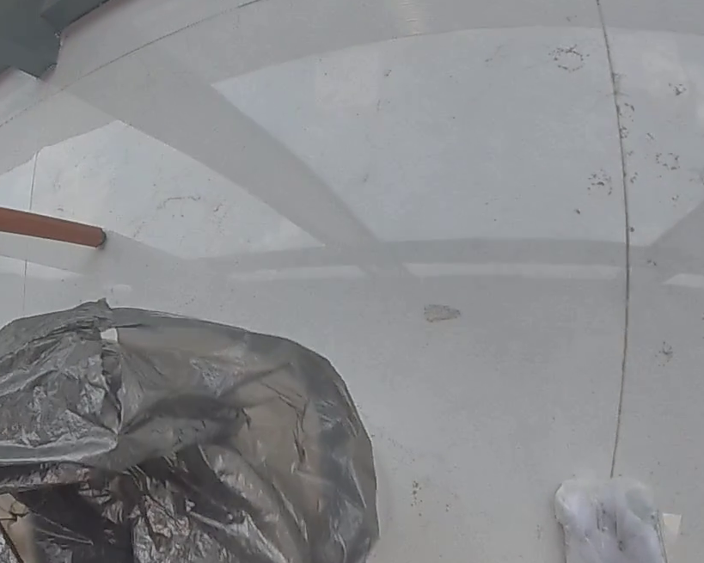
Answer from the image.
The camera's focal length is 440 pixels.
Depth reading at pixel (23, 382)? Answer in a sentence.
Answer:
Pixel (23, 382) lies at roughly 15 centimeters from the camera.
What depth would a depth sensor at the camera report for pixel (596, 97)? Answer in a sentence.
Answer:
The camera depth at pixel (596, 97) is 39 centimeters.
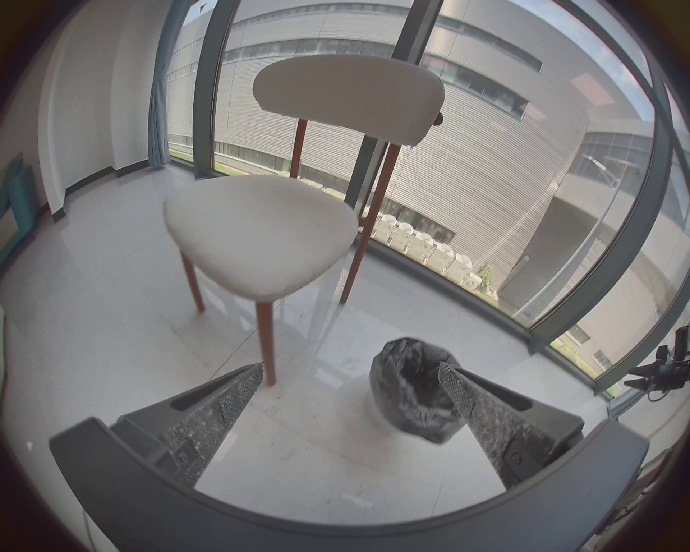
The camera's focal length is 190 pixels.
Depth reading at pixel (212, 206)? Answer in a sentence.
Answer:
Pixel (212, 206) lies at roughly 27 centimeters from the camera.
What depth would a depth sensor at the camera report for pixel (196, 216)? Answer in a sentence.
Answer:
The camera depth at pixel (196, 216) is 24 centimeters.
